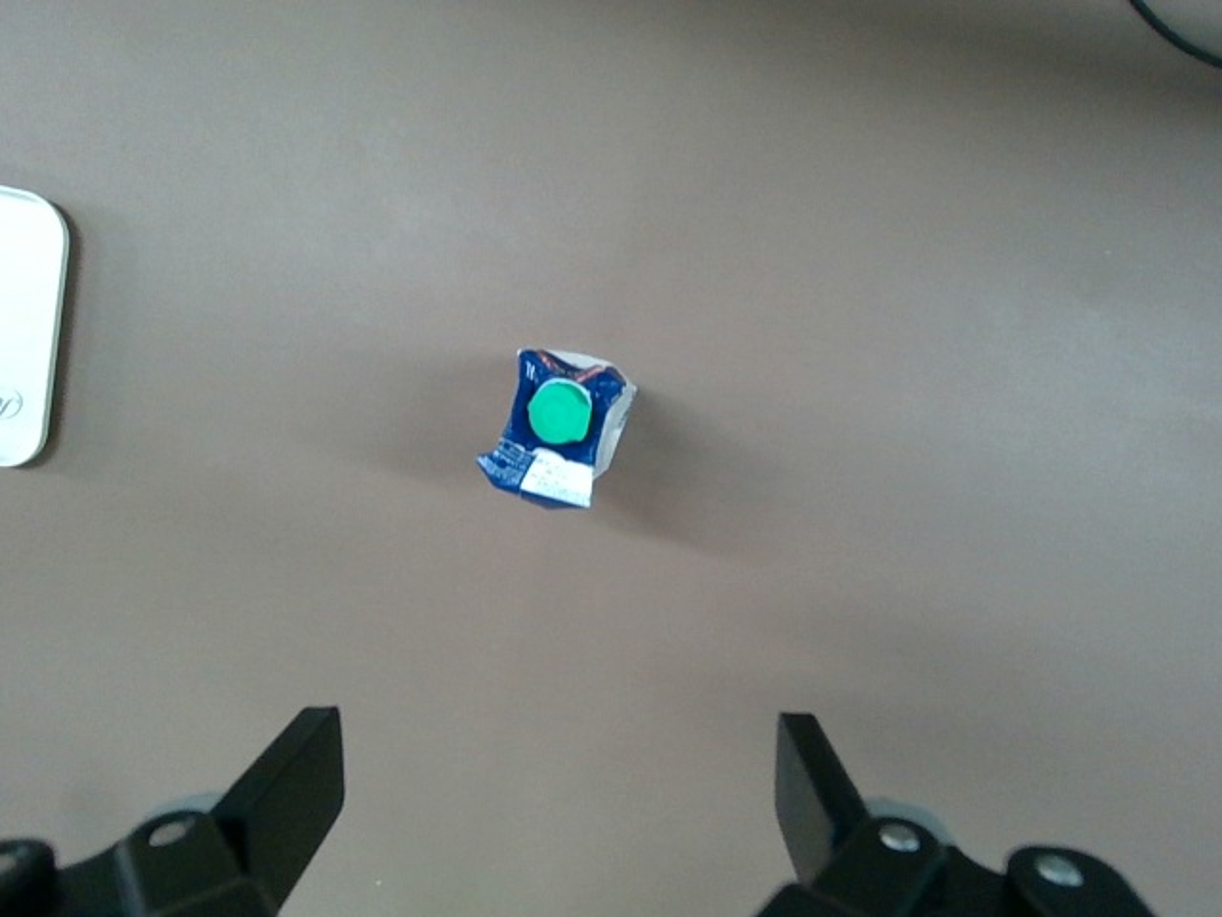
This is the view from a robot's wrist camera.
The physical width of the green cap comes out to 3.3 centimetres.
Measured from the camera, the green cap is 38.4 centimetres away.
